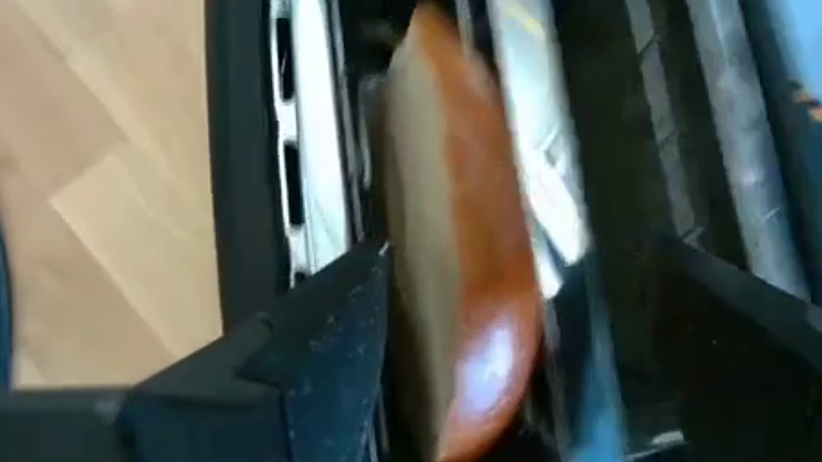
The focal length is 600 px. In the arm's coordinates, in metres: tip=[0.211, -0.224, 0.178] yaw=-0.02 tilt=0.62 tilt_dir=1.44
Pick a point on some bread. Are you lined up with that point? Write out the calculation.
Bread: pixel (463, 302)
Spot straight below the gripper: (493, 275)
Offset right in the picture ≈ -0.006 m
Offset up in the picture ≈ -0.005 m
Picture right, in the arm's axes = (cos(yaw), sin(yaw)) = (cos(-0.02), sin(-0.02)) = (1.000, -0.020)
Picture up, in the arm's axes = (-sin(yaw), cos(yaw)) = (0.020, 1.000)
Move = offset right × picture right + offset up × picture up = -0.006 × (1.000, -0.020) + (-0.005) × (0.020, 1.000) = (-0.006, -0.005) m
Target = tip + move = (0.211, -0.224) + (-0.006, -0.005) = (0.205, -0.229) m
Distance to move = √((-0.006)² + (-0.005)²) = 0.008 m
Lined up (within 0.02 m)? 0.008 < 0.02, so yes
